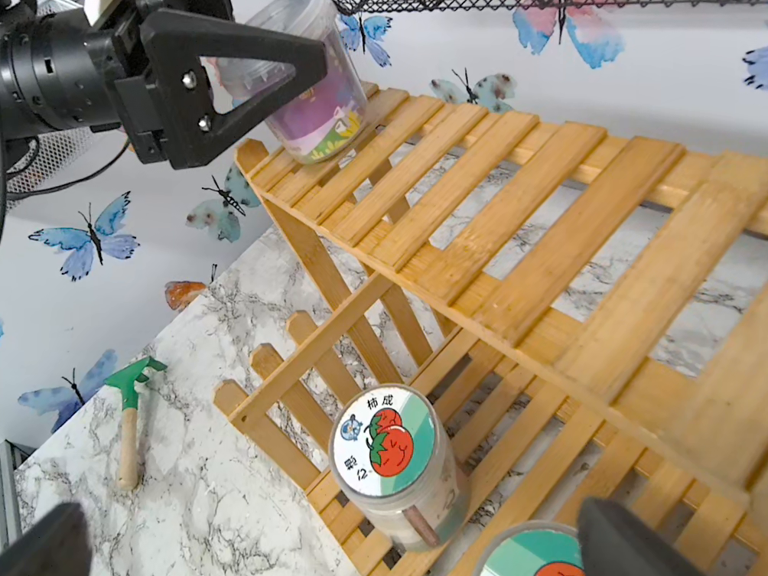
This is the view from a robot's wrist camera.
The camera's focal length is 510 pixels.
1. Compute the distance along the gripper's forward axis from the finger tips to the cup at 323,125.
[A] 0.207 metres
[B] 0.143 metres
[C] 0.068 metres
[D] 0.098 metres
[A]
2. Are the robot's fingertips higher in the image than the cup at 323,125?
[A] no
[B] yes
[A]
